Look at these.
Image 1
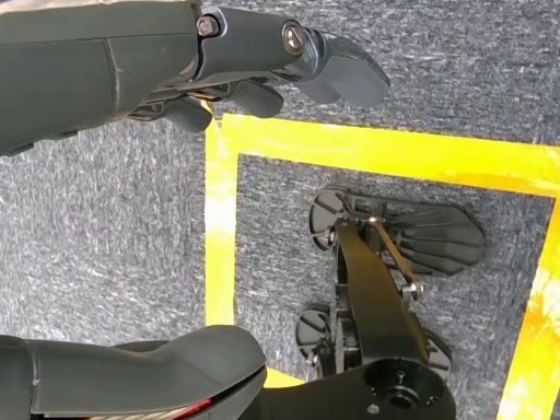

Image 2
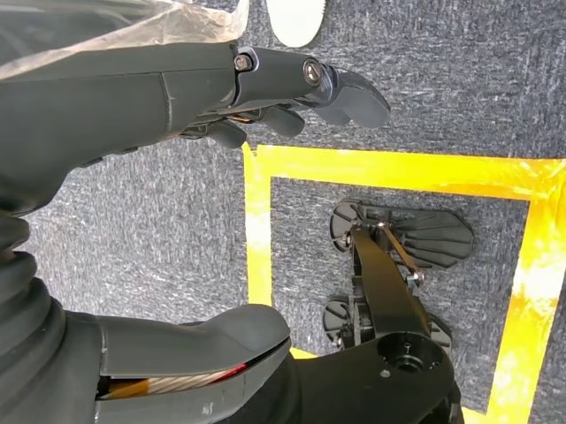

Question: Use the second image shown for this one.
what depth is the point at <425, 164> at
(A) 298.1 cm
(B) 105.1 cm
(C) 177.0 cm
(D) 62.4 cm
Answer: (D) 62.4 cm

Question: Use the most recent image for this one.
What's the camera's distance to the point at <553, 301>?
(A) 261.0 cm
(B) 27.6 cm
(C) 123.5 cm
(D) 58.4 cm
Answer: (D) 58.4 cm

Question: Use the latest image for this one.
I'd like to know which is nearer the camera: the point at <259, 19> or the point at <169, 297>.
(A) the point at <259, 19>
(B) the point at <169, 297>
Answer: (A) the point at <259, 19>

